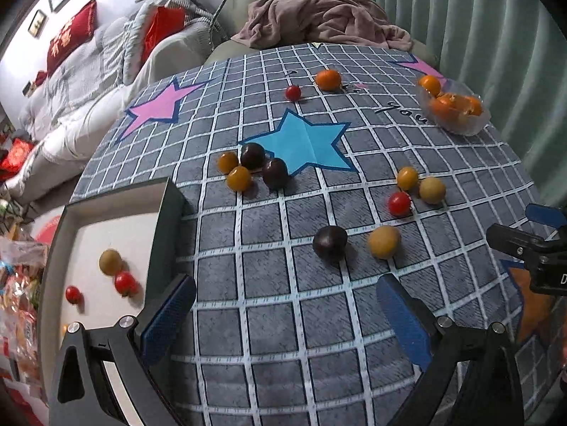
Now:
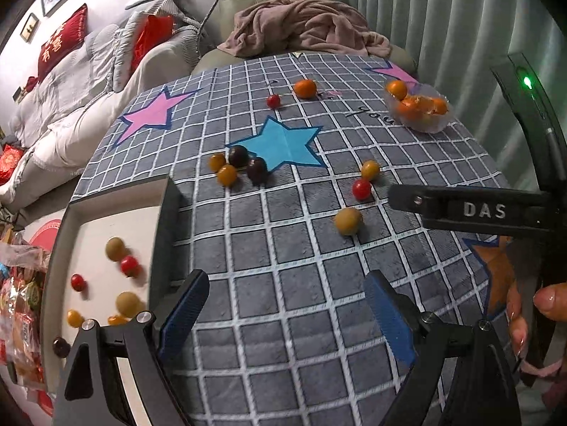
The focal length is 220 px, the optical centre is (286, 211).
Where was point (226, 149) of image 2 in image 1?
[239, 147]
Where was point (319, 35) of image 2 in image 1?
[337, 27]
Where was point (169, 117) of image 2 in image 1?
[176, 109]
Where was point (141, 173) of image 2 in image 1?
[143, 172]
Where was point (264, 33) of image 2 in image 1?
[280, 23]
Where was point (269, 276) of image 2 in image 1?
[288, 307]
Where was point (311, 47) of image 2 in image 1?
[330, 39]
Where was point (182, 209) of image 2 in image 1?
[185, 217]
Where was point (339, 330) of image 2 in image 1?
[366, 370]
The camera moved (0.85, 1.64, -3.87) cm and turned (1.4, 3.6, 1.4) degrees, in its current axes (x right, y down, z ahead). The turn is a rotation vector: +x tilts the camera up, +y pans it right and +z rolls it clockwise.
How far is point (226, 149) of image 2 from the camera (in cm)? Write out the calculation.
Same point in image 1: (239, 147)
Lens distortion: small
Corrected for the turn = (239, 147) rotated by (-1.4, -3.6, -1.4) degrees = (223, 153)
Parallax in y = 153 - 149 = 4 px, too small to triangulate
Depth ~ 27.8 cm
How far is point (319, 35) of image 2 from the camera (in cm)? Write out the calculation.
Same point in image 1: (337, 27)
Lens distortion: too large to triangulate
Depth ~ 68.4 cm
